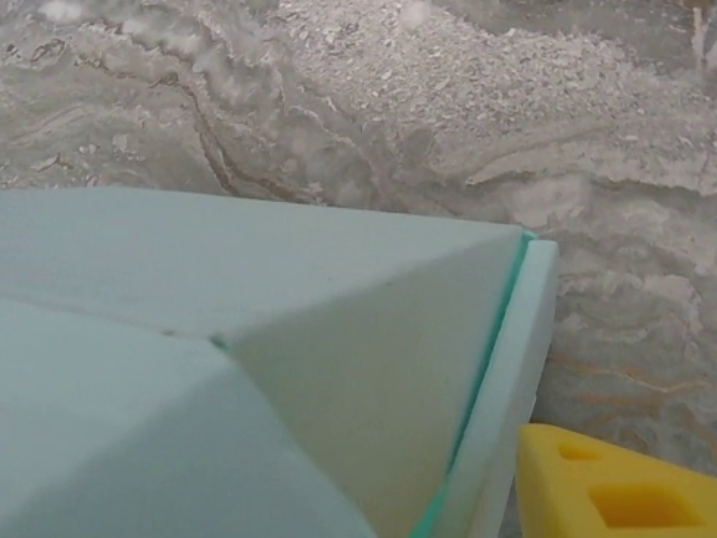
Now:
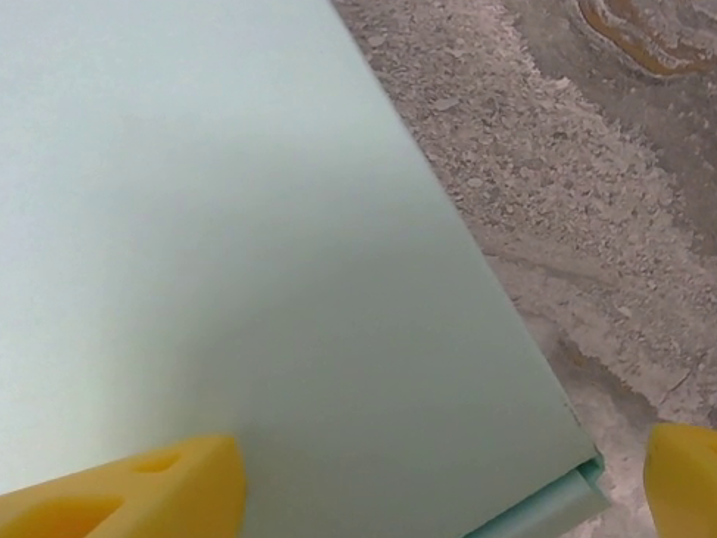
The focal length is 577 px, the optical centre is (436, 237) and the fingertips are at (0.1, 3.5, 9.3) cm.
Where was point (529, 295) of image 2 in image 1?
[553, 163]
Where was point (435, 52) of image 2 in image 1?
[423, 61]
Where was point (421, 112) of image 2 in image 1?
[429, 97]
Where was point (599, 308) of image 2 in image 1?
[610, 145]
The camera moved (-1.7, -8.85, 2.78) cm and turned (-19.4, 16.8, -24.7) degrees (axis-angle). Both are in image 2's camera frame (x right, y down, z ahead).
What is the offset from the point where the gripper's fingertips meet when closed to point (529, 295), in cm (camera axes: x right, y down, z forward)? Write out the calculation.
Match in image 1: (553, 163)
Lens distortion: small
Without the rotation = (553, 163) rotated by (19.4, -16.8, 24.7) degrees = (454, -18)
Disparity in y = -18 - 295 = -313 px
Pixels from centre = -18 - 237 = -255 px
Depth = (focal length · move down - pixels from centre · move ahead) / disparity = (577 · (-8.85) - (-255) · 2.78) / (-313) = (-5106.45 - (-708.9)) / (-313) = -4397.55 / (-313) = 14.0 cm
Right of the camera = (x - centre x) · depth / focal length = (529 - 436) · 14.0 / 577 = 2.3 cm
Down from the camera = (y - centre y) · depth / focal length = (295 - 237) · 14.0 / 577 = 1.4 cm
From the fingertips = (right, down, depth) - fingertips = (2.3, 1.4, 14.0) - (0.1, 3.5, 9.3) = (2.2, -2.1, 4.7) cm
Between the fingers? no
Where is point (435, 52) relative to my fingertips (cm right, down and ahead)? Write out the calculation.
Match in image 1: (423, 61)
Lens distortion: small
Without the rotation = (423, 61) rotated by (19.4, -16.8, 24.7) degrees = (375, -220)
Disparity in y = -220 - 52 = -272 px
Pixels from centre = -220 - 237 = -457 px
Depth = (focal length · move down - pixels from centre · move ahead) / disparity = (577 · (-8.85) - (-457) · 2.78) / (-272) = (-5106.45 - (-1270.46)) / (-272) = -3835.99 / (-272) = 14.1 cm
Right of the camera = (x - centre x) · depth / focal length = (435 - 436) · 14.1 / 577 = 0.0 cm
Down from the camera = (y - centre y) · depth / focal length = (52 - 237) · 14.1 / 577 = -4.5 cm
From the fingertips = (right, down, depth) - fingertips = (0.0, -4.5, 14.1) - (0.1, 3.5, 9.3) = (-0.1, -8.0, 4.8) cm
Between the fingers? no
